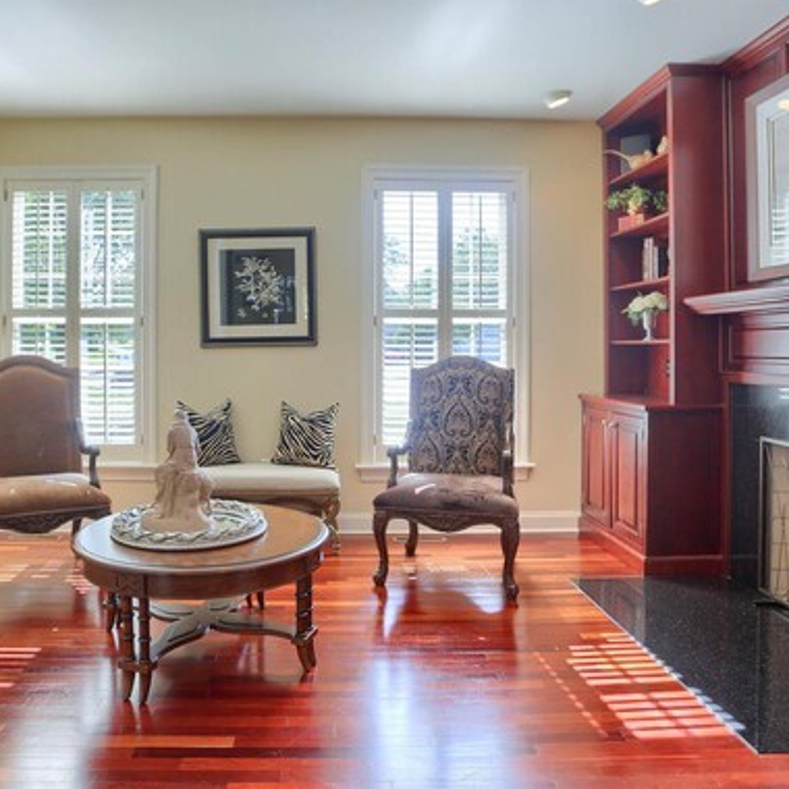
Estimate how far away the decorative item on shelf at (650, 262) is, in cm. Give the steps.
Endpoints: (650, 237), (650, 281)
Real size ~ 27.1 cm
Size in the image = 281 - 237 = 44 px
Focal length ~ 630 px
Distance = focal length * real size / size in the image = 630 * 27.1 / 44 = 388.0 cm
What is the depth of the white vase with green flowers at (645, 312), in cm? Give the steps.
Endpoints: (631, 324), (667, 295)
Real size ~ 27.7 cm
Size in the image = sqrt((667 - 631)**2 + (324 - 295)**2) = 46 px
Distance = focal length * real size / size in the image = 630 * 27.7 / 46 = 379.4 cm
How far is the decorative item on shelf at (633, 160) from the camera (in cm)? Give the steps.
Endpoints: (604, 153), (654, 154)
Real size ~ 31.0 cm
Size in the image = sqrt((654 - 604)**2 + (154 - 153)**2) = 50 px
Distance = focal length * real size / size in the image = 630 * 31.0 / 50 = 390.6 cm
